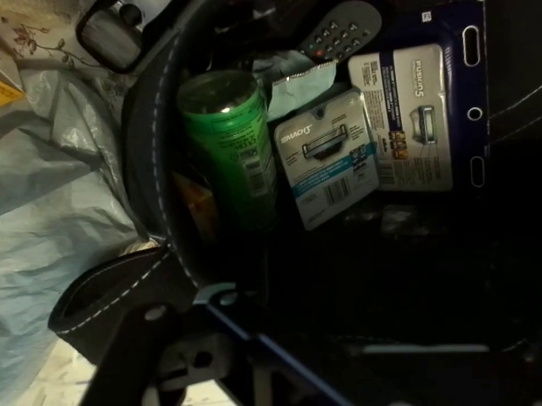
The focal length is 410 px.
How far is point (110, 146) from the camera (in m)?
0.411
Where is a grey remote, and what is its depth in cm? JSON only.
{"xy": [342, 30], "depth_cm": 35.5}
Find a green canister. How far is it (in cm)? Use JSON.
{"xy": [232, 158], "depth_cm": 33.8}
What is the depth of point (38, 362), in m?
0.274
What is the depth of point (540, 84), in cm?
35.4
